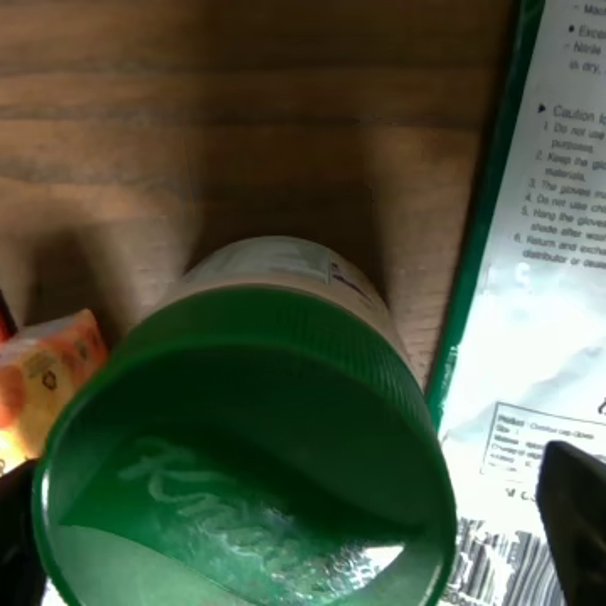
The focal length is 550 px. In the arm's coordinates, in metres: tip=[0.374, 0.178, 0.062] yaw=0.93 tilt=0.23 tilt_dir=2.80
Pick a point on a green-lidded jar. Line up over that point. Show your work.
Green-lidded jar: at (248, 455)
Spot straight below the gripper: (283, 501)
Offset right in the picture ≈ -0.003 m
Offset up in the picture ≈ 0.016 m
Picture right, in the arm's axes = (cos(yaw), sin(yaw)) = (cos(0.93), sin(0.93)) = (0.598, 0.802)
Picture up, in the arm's axes = (-sin(yaw), cos(yaw)) = (-0.802, 0.598)
Move = offset right × picture right + offset up × picture up = -0.003 × (0.598, 0.802) + 0.016 × (-0.802, 0.598) = (-0.015, 0.007) m
Target = tip + move = (0.374, 0.178) + (-0.015, 0.007) = (0.359, 0.185) m
Length of the move = √((-0.015)² + 0.007²) = 0.017 m
Lined up to begin with (within 0.02 m)? 0.017 < 0.02, so yes
